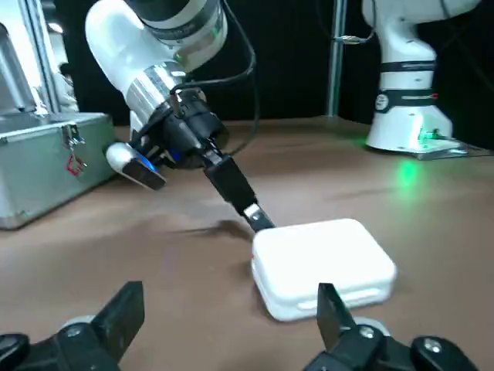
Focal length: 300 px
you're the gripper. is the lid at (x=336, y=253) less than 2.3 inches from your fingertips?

No.

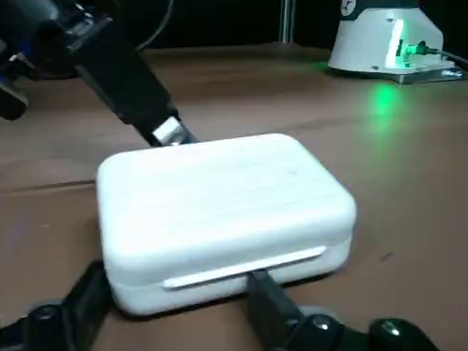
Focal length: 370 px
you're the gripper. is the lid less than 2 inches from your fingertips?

Yes.

